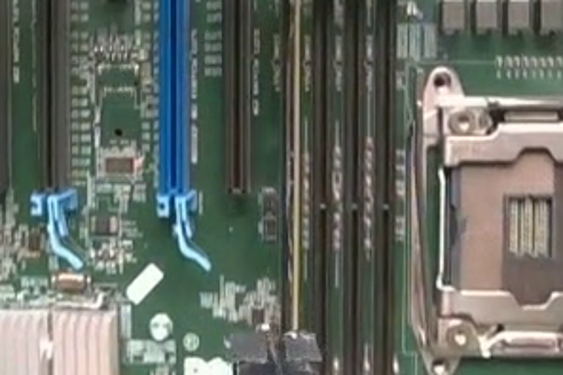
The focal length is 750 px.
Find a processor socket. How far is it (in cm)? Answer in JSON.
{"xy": [533, 182], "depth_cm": 24.3}
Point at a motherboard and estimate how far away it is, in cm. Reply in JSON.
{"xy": [323, 57], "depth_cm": 24.7}
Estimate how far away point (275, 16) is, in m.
0.250
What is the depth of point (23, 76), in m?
0.254
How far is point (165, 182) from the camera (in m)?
0.243
